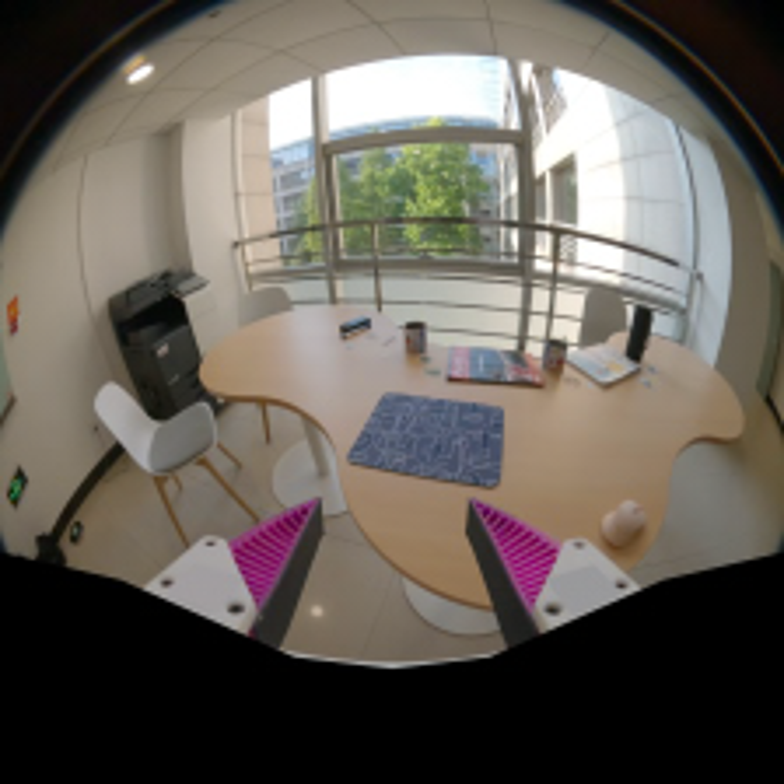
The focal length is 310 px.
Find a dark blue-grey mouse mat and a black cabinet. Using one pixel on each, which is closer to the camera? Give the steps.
Dark blue-grey mouse mat: at (428, 439), depth: about 63.4 cm
Black cabinet: at (159, 344), depth: about 141.3 cm
Comparison: 63.4 < 141.3
Answer: dark blue-grey mouse mat
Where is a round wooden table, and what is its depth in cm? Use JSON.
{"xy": [334, 376], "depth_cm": 88.7}
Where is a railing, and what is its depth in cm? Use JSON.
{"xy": [421, 246], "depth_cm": 207.2}
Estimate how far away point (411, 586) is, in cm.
100.7
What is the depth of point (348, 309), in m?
1.423
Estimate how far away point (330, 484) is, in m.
1.476
